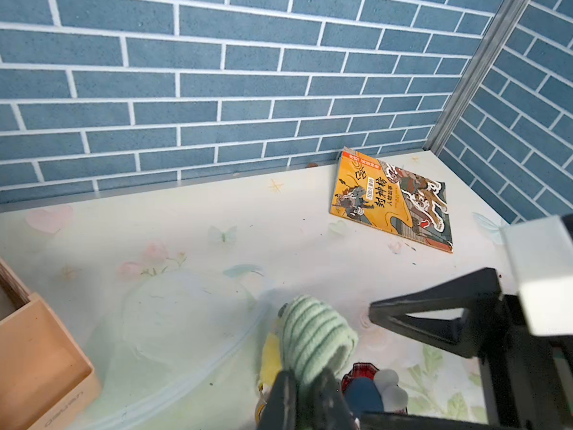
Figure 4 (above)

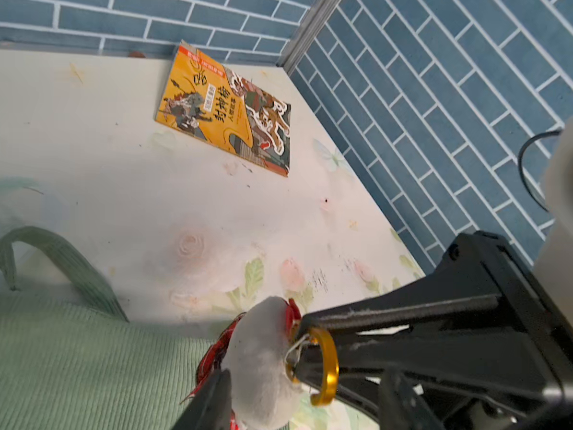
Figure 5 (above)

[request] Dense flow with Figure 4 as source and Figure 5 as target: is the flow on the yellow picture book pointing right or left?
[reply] Left
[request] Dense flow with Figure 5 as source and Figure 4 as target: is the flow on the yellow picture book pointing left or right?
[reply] Right
